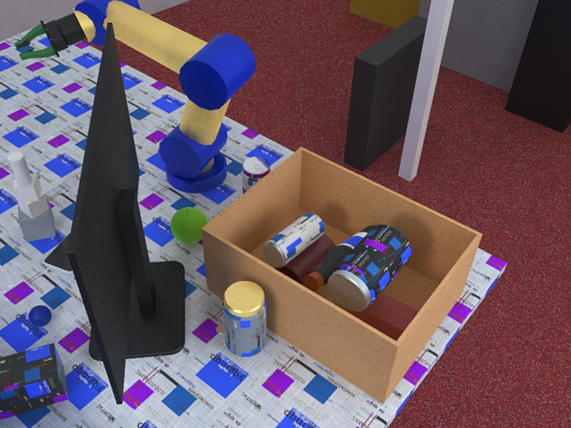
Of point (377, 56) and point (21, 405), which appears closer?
point (21, 405)

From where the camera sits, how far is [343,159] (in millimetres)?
2956

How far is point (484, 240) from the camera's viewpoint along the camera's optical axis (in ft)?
8.60

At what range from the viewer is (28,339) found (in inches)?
44.69

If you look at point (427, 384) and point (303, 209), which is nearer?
point (303, 209)

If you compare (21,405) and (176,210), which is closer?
(21,405)

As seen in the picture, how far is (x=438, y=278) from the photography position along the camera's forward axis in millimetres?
1236

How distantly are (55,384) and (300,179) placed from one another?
620mm

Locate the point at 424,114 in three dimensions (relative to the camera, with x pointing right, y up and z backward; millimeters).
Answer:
(585, 419, -2621)

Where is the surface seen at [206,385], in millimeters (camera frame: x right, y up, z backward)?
(-136, -295, -1075)

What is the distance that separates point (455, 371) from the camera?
2.16 metres

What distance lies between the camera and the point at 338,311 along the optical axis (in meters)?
0.98

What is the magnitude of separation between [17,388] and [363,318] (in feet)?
1.96

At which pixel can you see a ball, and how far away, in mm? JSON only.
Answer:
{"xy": [40, 316], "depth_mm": 1130}

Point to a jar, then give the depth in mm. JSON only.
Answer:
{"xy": [245, 319], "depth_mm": 1036}

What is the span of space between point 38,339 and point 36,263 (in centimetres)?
18.9

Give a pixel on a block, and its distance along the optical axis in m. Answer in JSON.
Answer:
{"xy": [28, 190], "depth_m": 1.234}

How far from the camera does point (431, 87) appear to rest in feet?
8.32

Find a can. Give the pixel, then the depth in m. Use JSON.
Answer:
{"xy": [293, 240], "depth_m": 1.136}

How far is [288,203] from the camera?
4.378 feet

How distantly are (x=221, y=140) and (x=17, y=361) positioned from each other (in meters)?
0.64
